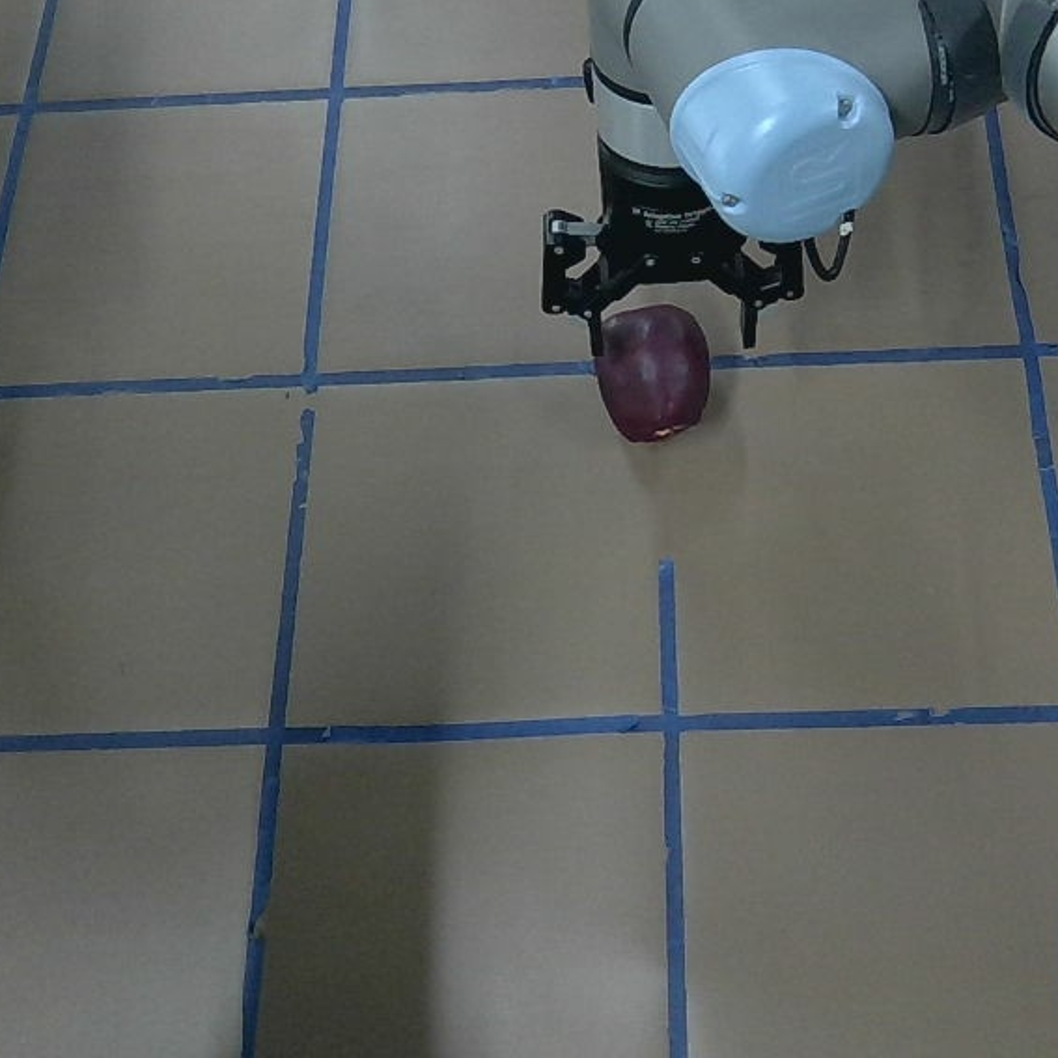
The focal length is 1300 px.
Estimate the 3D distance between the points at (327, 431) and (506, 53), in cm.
33.0
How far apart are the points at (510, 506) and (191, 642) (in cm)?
21.8
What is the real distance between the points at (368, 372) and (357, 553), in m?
0.13
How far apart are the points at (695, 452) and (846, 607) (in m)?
0.14
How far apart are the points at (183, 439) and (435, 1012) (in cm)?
39.9
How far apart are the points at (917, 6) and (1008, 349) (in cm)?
41.9
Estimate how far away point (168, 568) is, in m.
0.84
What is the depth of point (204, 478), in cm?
87.0
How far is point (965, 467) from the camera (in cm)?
84.2
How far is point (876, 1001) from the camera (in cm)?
71.5
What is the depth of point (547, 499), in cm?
84.8
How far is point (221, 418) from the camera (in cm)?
89.3
